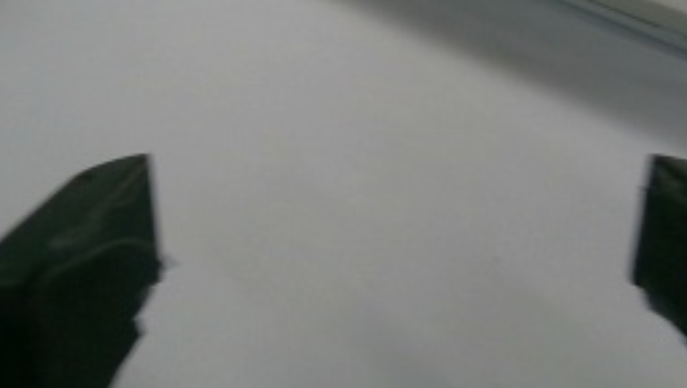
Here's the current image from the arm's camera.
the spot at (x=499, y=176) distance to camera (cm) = 19.2
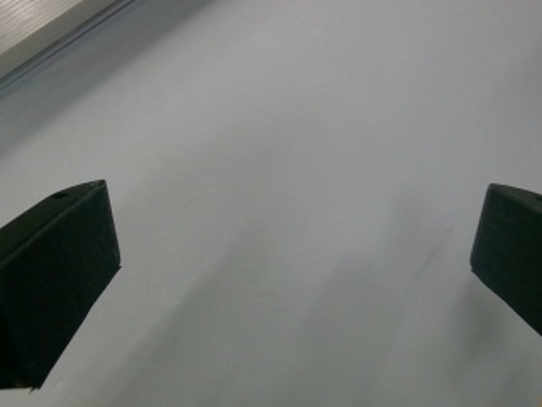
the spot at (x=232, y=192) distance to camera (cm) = 14.3
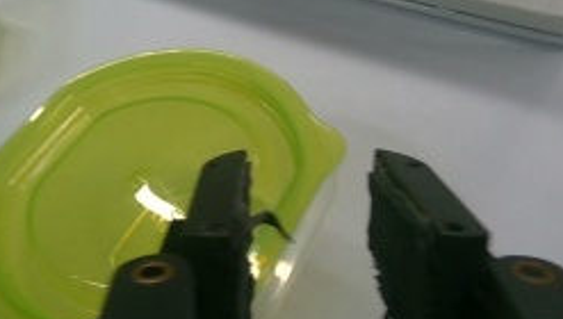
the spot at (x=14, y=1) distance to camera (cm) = 33.5
